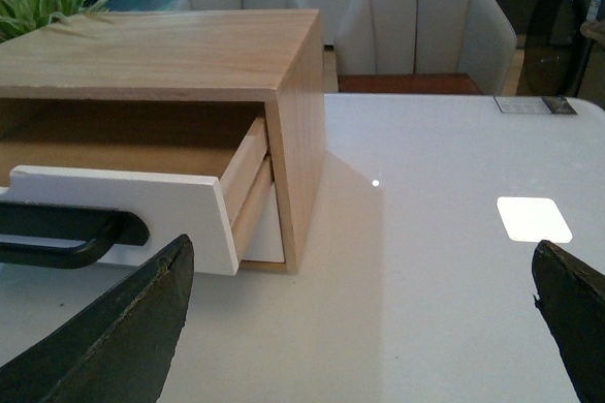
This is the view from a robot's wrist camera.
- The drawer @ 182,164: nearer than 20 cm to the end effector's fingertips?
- no
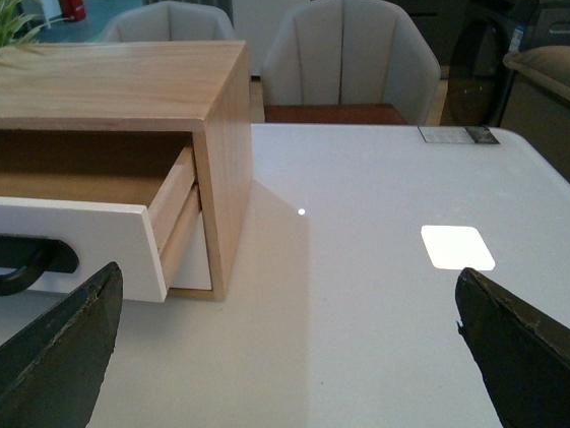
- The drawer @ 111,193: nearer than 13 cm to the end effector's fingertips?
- no
